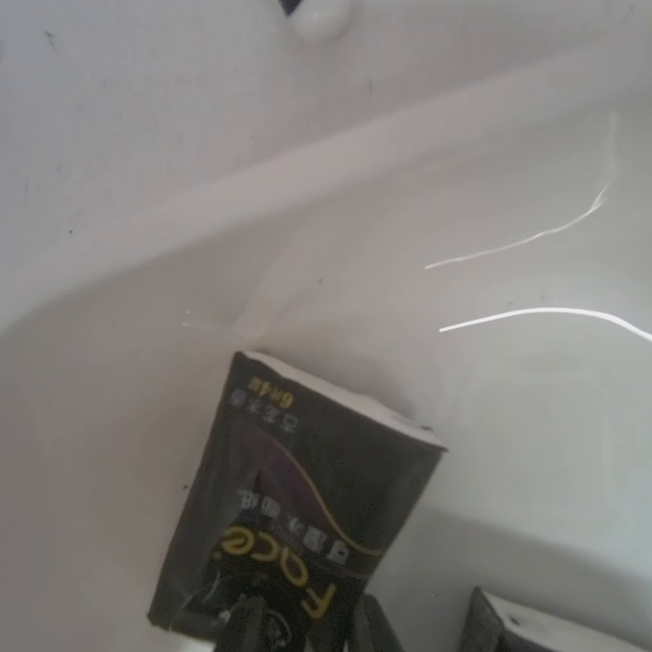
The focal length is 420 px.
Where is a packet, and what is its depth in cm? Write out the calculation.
Position in the image: (315, 469)
Opposite edges: (192, 485), (373, 570)
Size in the image = √((373 − 192)² + (570 − 485)²) = 200 px
Actual size ≈ 4.2 cm
Depth = focal length × actual size ÷ size in the image = 420 × 4.2 ÷ 200 = 8.8 cm
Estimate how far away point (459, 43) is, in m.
0.101
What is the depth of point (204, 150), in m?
0.115
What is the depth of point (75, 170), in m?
0.123
